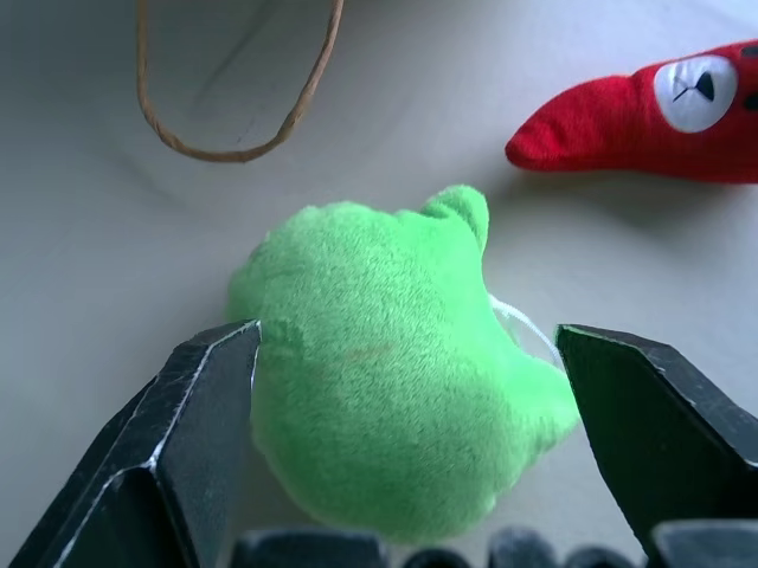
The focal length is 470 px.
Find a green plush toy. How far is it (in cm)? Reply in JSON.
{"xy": [391, 402], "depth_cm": 10.7}
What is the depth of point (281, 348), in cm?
10.9
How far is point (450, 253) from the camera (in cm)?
13.7
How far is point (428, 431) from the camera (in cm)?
11.0
